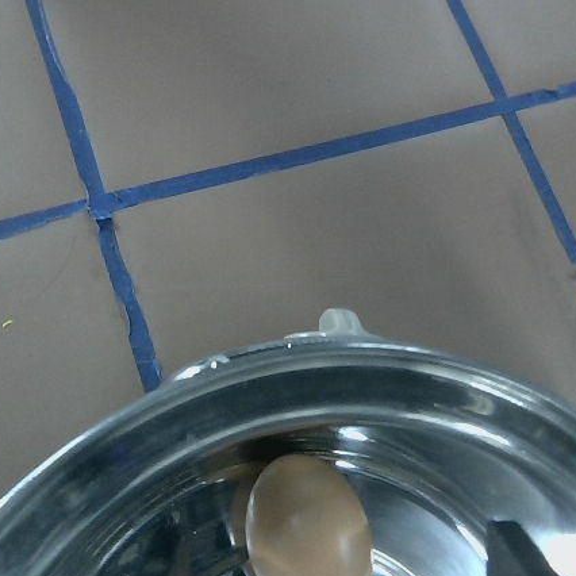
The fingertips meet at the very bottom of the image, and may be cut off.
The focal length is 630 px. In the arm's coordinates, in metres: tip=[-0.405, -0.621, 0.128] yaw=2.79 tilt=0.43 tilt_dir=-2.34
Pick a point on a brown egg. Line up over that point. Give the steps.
Brown egg: pixel (307, 530)
Where the gripper would land: (291, 541)
Offset right in the image ≈ 0.005 m
Offset up in the image ≈ 0.004 m
Image right, in the arm's axes = (cos(yaw), sin(yaw)) = (cos(2.79), sin(2.79)) = (-0.939, 0.344)
Image up, in the arm's axes = (-sin(yaw), cos(yaw)) = (-0.344, -0.939)
Move = offset right × image right + offset up × image up = 0.005 × (-0.939, 0.344) + 0.004 × (-0.344, -0.939) = (-0.006, -0.002) m
Goal = tip + move = (-0.405, -0.621) + (-0.006, -0.002) = (-0.411, -0.623) m
Distance to move = √((-0.006)² + (-0.002)²) = 0.006 m
Lined up before moving (within 0.02 m)? 0.006 < 0.02, so yes
